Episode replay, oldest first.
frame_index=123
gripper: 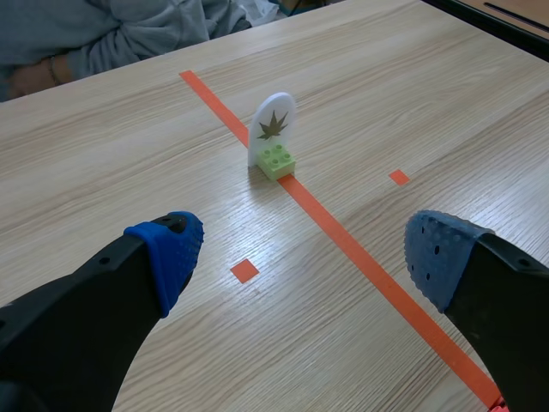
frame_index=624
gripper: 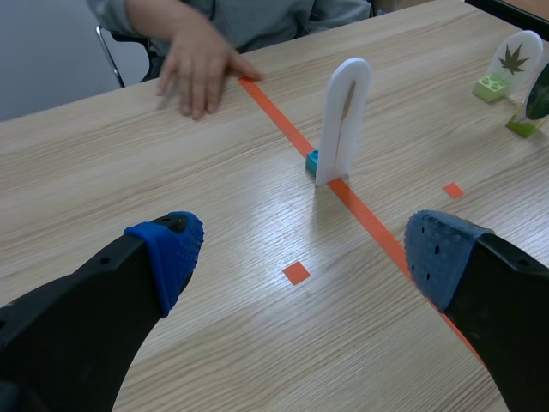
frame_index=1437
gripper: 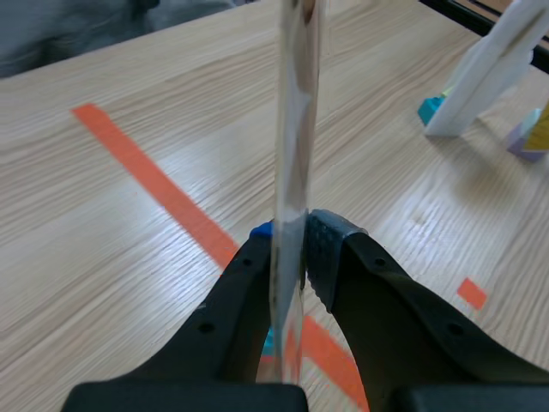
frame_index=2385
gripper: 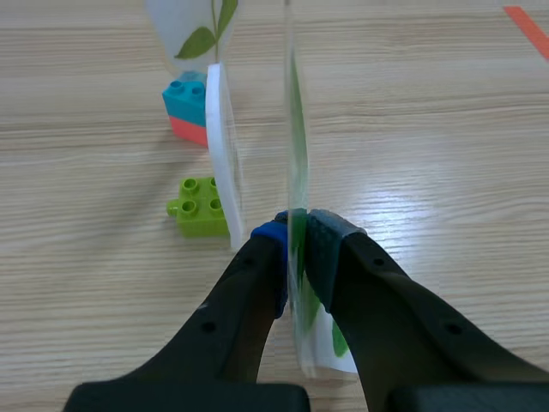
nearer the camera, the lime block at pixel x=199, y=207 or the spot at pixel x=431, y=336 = spot at pixel x=431, y=336
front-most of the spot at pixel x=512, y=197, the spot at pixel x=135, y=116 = spot at pixel x=512, y=197
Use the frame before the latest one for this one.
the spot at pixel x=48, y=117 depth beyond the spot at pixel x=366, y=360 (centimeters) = 17
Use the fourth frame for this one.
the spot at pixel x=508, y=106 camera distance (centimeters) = 28
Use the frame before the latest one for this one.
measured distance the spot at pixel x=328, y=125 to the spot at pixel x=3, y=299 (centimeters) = 28
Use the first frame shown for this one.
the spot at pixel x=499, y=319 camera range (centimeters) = 8
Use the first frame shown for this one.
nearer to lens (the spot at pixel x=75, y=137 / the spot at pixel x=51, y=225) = spot at pixel x=51, y=225
